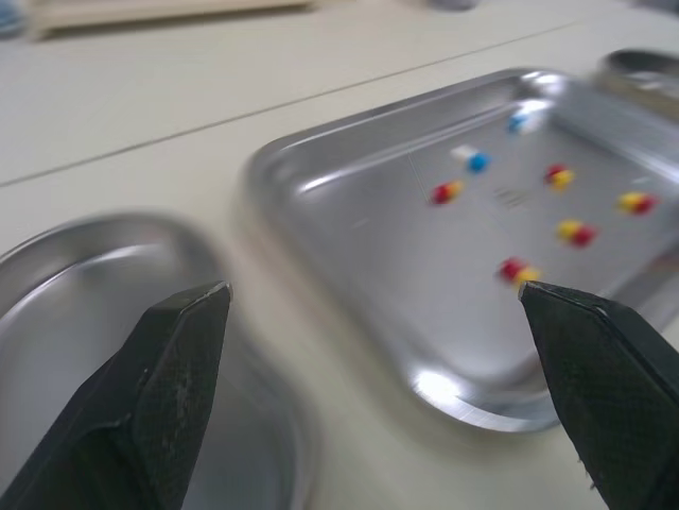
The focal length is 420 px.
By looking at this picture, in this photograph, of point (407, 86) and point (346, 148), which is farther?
point (407, 86)

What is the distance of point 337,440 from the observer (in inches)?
6.18

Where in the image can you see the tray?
(350, 214)

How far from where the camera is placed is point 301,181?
0.263m

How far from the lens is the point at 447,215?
256mm

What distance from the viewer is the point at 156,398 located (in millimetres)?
62

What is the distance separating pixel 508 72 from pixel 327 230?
240 millimetres

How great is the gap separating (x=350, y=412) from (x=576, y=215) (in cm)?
19.8

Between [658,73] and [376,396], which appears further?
[658,73]

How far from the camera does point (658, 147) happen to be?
0.312 m

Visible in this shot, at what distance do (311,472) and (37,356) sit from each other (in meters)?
0.125

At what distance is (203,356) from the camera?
8.2 cm

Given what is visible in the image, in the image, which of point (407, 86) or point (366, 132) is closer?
point (366, 132)

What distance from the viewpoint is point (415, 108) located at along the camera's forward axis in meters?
0.306

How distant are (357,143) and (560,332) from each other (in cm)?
22.1

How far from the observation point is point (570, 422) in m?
0.081

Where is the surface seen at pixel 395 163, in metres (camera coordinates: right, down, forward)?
(0.037, -0.065, 0.291)

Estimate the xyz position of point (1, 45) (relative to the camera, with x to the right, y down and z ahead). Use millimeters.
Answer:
(-318, -197, 386)
